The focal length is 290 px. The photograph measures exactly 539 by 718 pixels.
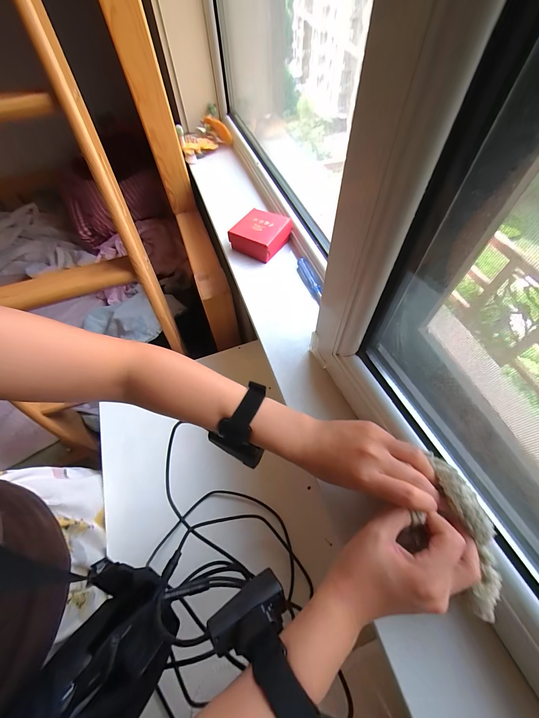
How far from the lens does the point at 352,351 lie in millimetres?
357

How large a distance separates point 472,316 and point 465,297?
82 mm

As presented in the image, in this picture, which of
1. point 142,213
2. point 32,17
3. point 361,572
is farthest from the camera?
point 142,213

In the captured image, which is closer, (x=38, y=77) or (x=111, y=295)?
(x=38, y=77)

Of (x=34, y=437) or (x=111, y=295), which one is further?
(x=111, y=295)

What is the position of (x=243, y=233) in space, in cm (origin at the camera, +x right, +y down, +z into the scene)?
(-4.7, -23.0, 52.6)

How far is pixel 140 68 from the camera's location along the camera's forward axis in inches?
21.51

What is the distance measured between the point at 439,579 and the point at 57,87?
0.77 m

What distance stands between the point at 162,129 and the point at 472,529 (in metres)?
0.89

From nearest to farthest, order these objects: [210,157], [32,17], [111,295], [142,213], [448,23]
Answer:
[448,23] < [32,17] < [210,157] < [111,295] < [142,213]

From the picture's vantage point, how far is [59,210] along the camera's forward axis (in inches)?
53.78

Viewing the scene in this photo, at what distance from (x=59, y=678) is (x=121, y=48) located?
93.4cm

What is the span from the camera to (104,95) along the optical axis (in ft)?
2.67

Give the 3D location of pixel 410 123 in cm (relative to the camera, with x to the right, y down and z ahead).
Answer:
(8.3, -13.9, 16.9)

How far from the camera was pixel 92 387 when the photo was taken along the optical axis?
27.7cm

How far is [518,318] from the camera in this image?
0.93m

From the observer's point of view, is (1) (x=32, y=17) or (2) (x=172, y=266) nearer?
(1) (x=32, y=17)

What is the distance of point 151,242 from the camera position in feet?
3.67

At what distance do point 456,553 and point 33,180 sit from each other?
1.94 metres

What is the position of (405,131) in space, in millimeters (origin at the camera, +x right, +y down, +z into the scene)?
(82, -138, 173)

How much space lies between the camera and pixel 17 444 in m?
0.90

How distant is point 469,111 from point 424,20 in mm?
48

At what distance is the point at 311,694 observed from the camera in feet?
0.67
